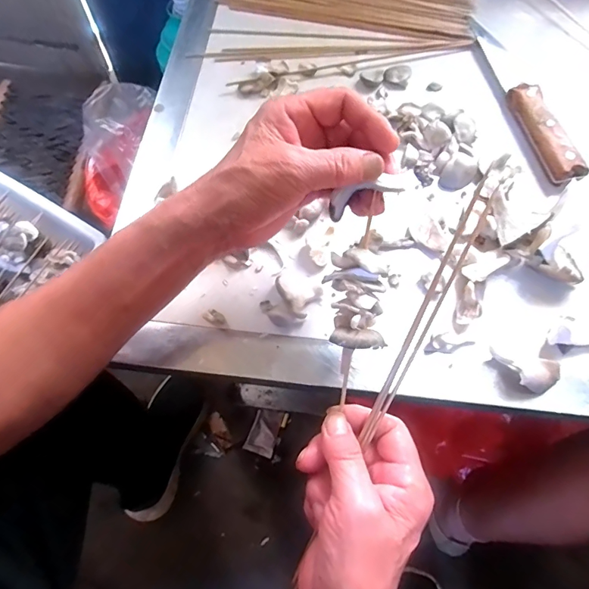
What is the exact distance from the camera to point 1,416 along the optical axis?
258 mm

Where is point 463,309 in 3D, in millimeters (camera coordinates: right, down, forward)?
(137, 12, 348)

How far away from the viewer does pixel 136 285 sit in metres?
0.273

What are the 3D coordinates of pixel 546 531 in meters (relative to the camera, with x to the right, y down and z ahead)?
(0.296, 0.279, 0.506)

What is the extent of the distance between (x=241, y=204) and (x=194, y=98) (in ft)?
0.829

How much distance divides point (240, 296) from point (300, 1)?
380mm

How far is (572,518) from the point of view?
477 millimetres

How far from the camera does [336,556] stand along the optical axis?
0.752ft

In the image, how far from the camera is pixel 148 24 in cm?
92.5

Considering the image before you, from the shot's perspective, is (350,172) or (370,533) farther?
(350,172)

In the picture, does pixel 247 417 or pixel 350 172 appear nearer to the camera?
pixel 350 172

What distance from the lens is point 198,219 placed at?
26.1 cm

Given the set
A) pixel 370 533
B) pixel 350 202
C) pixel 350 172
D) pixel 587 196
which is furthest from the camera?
pixel 587 196

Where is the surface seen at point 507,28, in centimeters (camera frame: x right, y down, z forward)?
(24.2, -30.4, 49.2)

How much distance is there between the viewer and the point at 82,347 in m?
0.274

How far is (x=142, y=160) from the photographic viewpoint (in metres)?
0.416

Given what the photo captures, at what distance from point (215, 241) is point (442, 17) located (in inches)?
16.55

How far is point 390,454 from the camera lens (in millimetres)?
268

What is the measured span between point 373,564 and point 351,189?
21.9 centimetres

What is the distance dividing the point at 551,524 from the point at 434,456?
0.535ft

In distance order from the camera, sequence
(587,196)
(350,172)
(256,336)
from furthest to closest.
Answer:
(587,196) > (256,336) > (350,172)

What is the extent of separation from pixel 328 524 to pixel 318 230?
233 millimetres

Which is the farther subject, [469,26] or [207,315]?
[469,26]
